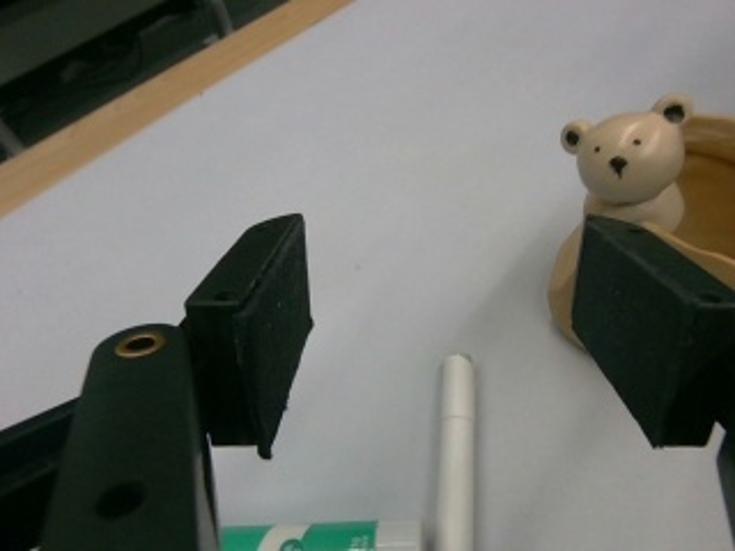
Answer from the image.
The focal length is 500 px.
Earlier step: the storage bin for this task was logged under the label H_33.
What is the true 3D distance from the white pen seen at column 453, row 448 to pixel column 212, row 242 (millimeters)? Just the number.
174
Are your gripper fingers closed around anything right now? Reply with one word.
No
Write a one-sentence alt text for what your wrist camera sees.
Two dark gripper fingers reach over a pale tabletop holding a white pen, a green-and-white item and a container with a bear figure on it.
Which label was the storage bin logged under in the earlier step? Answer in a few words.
Label H_33
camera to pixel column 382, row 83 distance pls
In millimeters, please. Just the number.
353
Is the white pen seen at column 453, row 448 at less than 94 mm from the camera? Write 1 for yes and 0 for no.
0
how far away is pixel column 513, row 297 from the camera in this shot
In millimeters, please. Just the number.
224
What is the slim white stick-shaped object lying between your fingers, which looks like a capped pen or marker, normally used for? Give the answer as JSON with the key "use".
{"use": "writing or drawing"}
